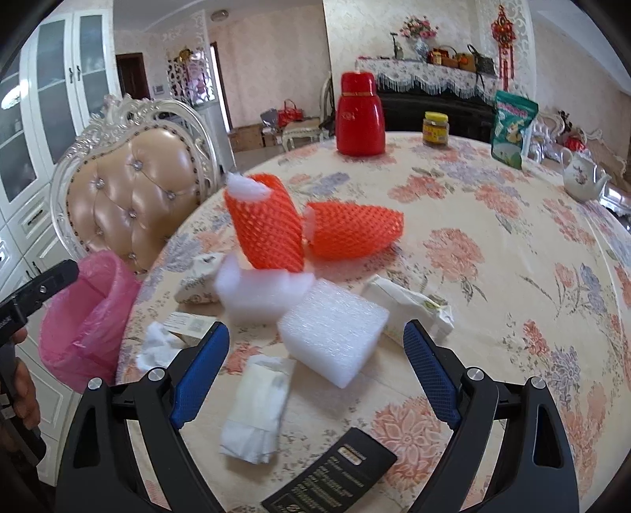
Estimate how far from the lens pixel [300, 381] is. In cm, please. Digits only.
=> 19.5
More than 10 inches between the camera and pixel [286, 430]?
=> No.
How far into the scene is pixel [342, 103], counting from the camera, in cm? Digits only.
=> 54.0
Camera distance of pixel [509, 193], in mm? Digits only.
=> 417
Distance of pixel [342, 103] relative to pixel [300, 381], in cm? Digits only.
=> 62.7
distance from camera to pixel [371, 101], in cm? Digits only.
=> 51.4
